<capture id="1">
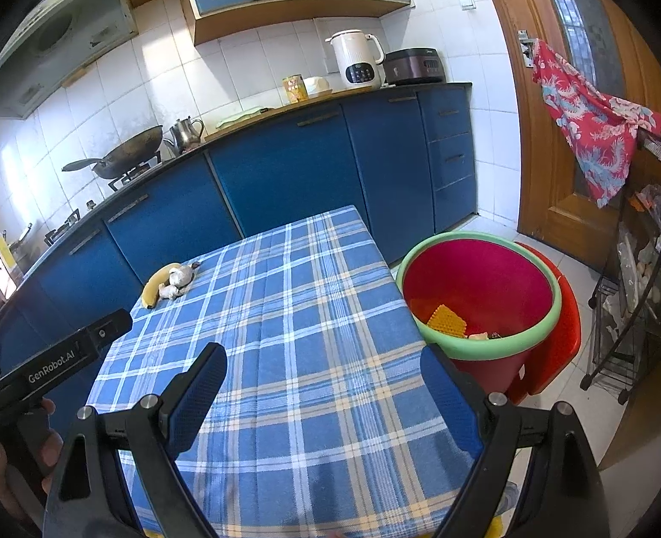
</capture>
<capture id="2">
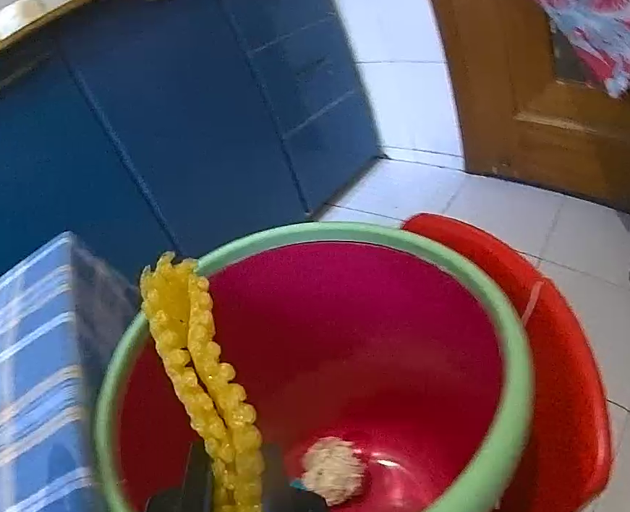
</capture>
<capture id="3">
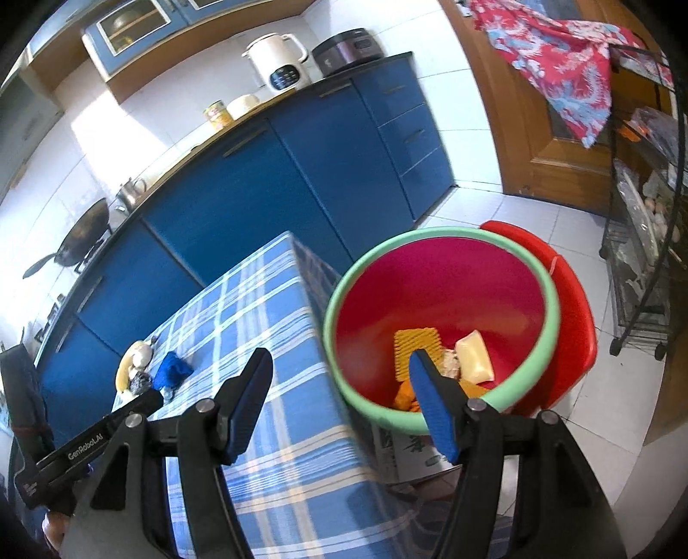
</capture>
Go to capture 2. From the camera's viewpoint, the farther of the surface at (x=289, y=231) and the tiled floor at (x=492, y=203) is the tiled floor at (x=492, y=203).
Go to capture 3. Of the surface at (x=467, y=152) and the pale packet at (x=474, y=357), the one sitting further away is the surface at (x=467, y=152).
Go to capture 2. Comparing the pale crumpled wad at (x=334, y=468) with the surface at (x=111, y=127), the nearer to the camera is the pale crumpled wad at (x=334, y=468).
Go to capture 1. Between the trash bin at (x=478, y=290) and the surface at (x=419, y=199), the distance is 773 mm.
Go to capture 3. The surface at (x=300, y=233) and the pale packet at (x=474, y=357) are 667 mm apart.
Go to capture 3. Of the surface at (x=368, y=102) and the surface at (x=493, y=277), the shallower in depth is the surface at (x=493, y=277).
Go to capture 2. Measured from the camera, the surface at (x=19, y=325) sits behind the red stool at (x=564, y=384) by 73 mm.
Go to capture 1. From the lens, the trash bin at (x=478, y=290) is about 433 mm away.
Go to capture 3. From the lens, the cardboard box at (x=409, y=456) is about 346 mm away.
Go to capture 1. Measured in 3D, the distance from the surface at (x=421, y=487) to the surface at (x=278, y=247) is 446 mm.
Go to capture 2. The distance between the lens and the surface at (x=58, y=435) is 201 mm.
